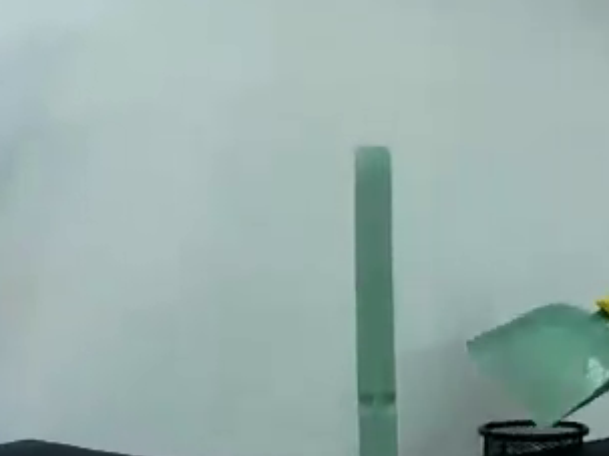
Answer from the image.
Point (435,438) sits 21.5 inches from the camera.
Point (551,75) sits 30.5 inches from the camera.
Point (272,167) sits 25.1 inches from the camera.
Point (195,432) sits 20.5 inches from the camera.
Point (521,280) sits 24.8 inches from the camera.
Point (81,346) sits 21.1 inches from the camera.
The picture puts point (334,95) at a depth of 27.0 inches.
